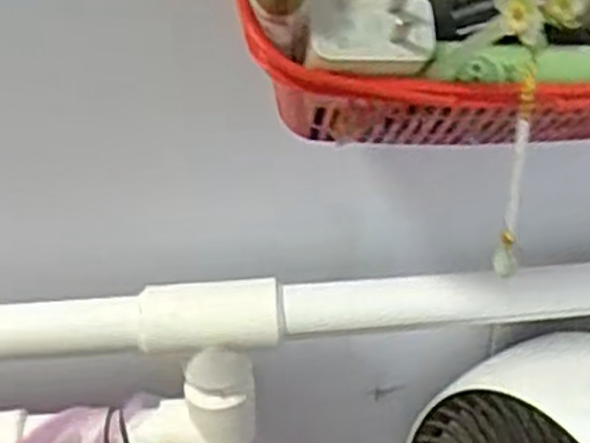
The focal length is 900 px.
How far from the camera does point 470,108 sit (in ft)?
1.226

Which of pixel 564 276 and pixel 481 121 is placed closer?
pixel 481 121

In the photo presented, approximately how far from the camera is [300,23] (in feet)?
1.163

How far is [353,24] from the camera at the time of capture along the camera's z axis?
355 millimetres

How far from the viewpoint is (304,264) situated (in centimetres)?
59.8

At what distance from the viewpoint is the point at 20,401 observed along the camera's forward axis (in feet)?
1.910

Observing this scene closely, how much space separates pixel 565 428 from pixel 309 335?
155 millimetres

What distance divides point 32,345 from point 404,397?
0.943ft

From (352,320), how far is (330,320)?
0.044ft

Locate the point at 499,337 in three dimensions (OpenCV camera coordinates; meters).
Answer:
(0.135, 0.076, 0.591)

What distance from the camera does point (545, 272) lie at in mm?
550

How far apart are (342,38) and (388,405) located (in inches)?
16.04

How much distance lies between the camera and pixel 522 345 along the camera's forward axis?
59.1cm

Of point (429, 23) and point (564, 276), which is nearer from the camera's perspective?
point (429, 23)

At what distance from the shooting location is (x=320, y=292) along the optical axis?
54.7 cm

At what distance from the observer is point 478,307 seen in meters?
0.540

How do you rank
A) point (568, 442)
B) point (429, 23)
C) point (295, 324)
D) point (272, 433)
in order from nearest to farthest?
point (429, 23)
point (568, 442)
point (295, 324)
point (272, 433)

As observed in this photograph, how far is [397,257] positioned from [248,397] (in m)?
0.127

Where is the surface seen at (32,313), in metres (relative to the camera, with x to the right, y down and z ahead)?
(-0.150, 0.052, 0.545)

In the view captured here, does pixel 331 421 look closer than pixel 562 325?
No

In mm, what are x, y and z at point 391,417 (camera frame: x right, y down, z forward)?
(76, 152, 714)

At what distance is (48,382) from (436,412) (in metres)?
0.240

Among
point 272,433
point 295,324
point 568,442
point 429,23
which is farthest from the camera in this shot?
point 272,433
